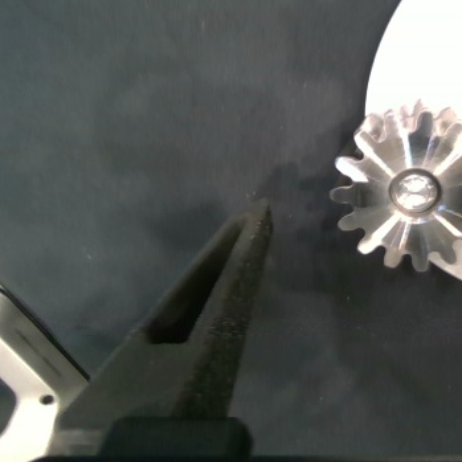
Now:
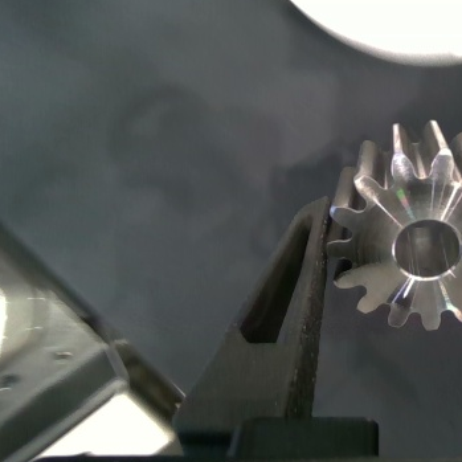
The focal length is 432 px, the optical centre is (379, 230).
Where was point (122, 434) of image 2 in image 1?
out of view
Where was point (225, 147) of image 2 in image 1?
[312, 337]
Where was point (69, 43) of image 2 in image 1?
[187, 244]
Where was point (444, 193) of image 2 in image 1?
moved
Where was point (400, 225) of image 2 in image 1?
moved
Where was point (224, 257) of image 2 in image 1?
[292, 416]
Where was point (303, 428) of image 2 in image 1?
on the gripper
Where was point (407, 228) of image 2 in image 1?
moved
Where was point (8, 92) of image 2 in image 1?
[122, 272]
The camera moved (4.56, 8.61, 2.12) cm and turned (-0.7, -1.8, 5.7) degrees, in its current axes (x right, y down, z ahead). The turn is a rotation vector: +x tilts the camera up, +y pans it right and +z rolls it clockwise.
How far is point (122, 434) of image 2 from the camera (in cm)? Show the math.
Same point in image 1: out of view, so can't triangulate
Depth by eye ≈ 31.1 cm
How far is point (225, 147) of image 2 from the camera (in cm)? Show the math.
Same point in image 1: (312, 337)
Lens distortion: small
With the camera's turn undone = (312, 337) rotated by (0.7, 1.8, -5.7) degrees = (337, 336)
Parallax in y = 336 - 147 = 189 px
Pixels from centre = 336 - 230 = 106 px
Depth = (focal length * move down - pixels from centre * move ahead) / parallax = (432 * 8.61 - 106 * 2.12) / 189 = (3719.52 - 224.72) / 189 = 3494.8 / 189 = 18.5 cm
